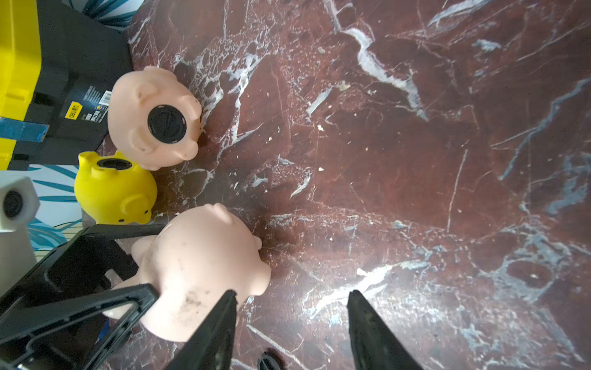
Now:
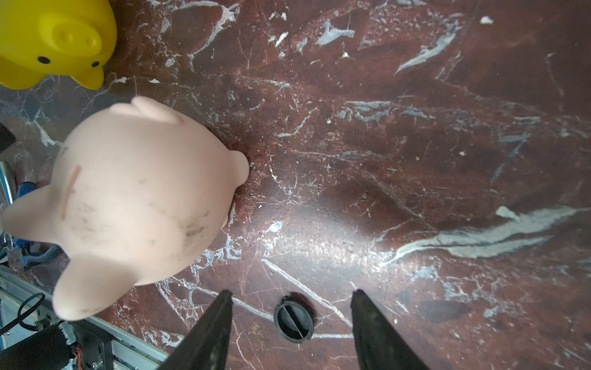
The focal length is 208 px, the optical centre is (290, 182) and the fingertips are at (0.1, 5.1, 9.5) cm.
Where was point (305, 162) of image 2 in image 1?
[258, 254]
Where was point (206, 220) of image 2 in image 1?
[205, 297]
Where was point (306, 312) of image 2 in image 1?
[277, 363]
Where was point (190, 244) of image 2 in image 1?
[186, 311]
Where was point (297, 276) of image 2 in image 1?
[268, 335]
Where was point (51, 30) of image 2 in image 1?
[125, 206]
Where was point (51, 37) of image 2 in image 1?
[124, 209]
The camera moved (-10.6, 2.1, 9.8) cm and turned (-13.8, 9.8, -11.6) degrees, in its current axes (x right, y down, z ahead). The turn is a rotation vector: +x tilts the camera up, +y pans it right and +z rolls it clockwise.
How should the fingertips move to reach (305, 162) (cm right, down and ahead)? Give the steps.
Match in image 1: (258, 254)
Lens distortion: small
With the camera's turn undone = (258, 254) rotated by (13.8, -9.8, 11.6) degrees = (214, 192)
Parallax in x = 214 - 305 = -91 px
Pixels from centre = 214 - 290 = -76 px
Depth = (focal length · move right - pixels from centre · move ahead) / parallax = (208 · (-10.6) - (-76) · 9.8) / (-91) = (-2204.8 - (-744.8)) / (-91) = -1460 / (-91) = 16.0 cm
Right of the camera = (x - centre x) · depth / focal length = (305 - 290) · 16.0 / 208 = 1.2 cm
Down from the camera = (y - centre y) · depth / focal length = (162 - 182) · 16.0 / 208 = -1.5 cm
Offset = (right, down, depth) - fingertips = (1.2, -1.5, 16.0) - (0.1, 5.1, 9.5) = (1.1, -6.6, 6.5) cm
Is that point where the fingertips would close? no
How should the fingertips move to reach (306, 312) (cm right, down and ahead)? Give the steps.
Match in image 1: (277, 363)
Lens distortion: small
With the camera's turn undone = (277, 363) rotated by (13.8, -9.8, 11.6) degrees = (218, 285)
Parallax in x = 218 - 306 = -88 px
Pixels from centre = 218 - 290 = -72 px
Depth = (focal length · move right - pixels from centre · move ahead) / parallax = (208 · (-10.6) - (-72) · 9.8) / (-88) = (-2204.8 - (-705.6)) / (-88) = -1499.2 / (-88) = 17.0 cm
Right of the camera ≈ 1.3 cm
Down from the camera ≈ 10.0 cm
Offset = (right, down, depth) - fingertips = (1.3, 10.0, 17.0) - (0.1, 5.1, 9.5) = (1.2, 4.9, 7.5) cm
Is that point where the fingertips would close? no
